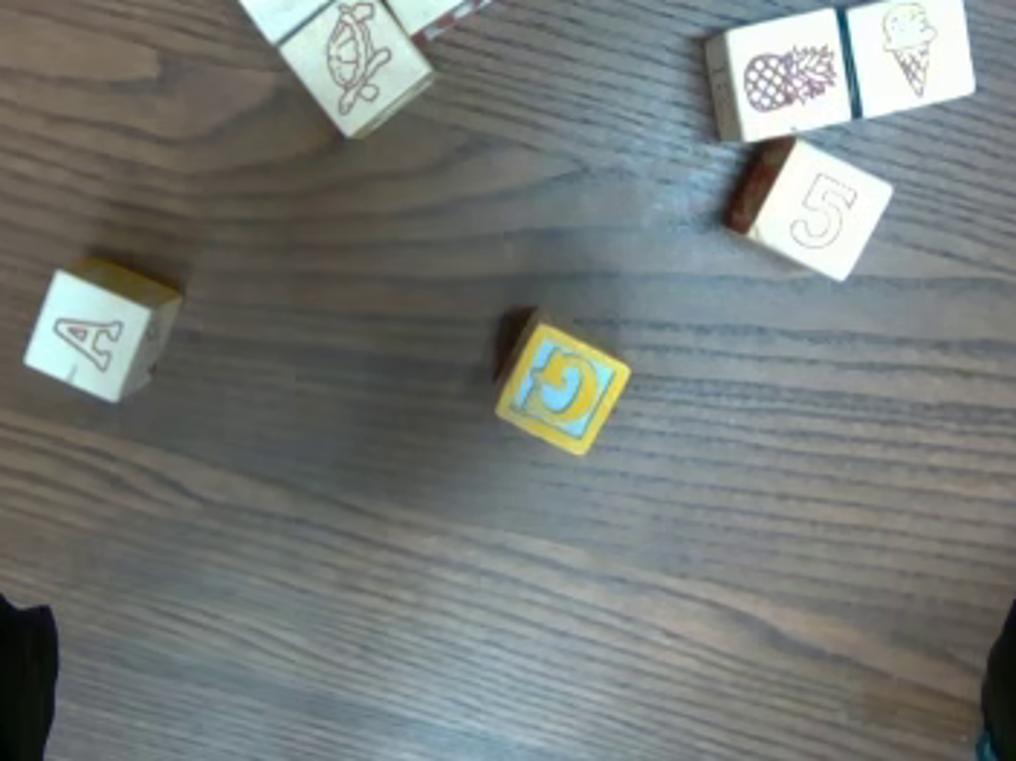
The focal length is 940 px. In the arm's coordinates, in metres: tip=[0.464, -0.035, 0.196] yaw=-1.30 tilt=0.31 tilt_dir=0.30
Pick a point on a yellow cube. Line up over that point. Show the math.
Yellow cube: at (568, 377)
Going straight down, the gripper lands at: (486, 331)
Gap right in the image ≈ 0.024 m
Gap up in the image ≈ -0.009 m
Image right, in the arm's axes = (cos(yaw), sin(yaw)) = (cos(-1.30), sin(-1.30)) = (0.267, -0.964)
Image up, in the arm's axes = (-sin(yaw), cos(yaw)) = (0.964, 0.267)
Move = gap right × image right + gap up × image up = 0.024 × (0.267, -0.964) + (-0.009) × (0.964, 0.267) = (-0.002, -0.026) m
New position = tip + move = (0.464, -0.035) + (-0.002, -0.026) = (0.462, -0.061) m
Length of the move = √((-0.002)² + (-0.026)²) = 0.026 m
Already lined up (within 0.02 m)? 0.026 ≥ 0.02, so no
